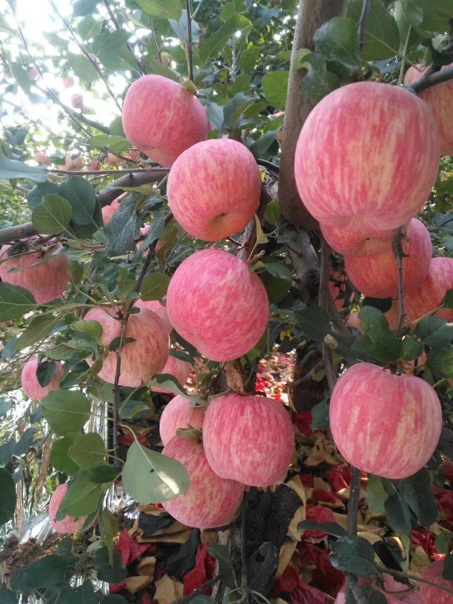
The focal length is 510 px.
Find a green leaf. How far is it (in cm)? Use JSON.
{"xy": [153, 476], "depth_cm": 35.9}
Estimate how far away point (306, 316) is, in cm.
42.3
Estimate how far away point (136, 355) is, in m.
0.482
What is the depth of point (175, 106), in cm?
45.9
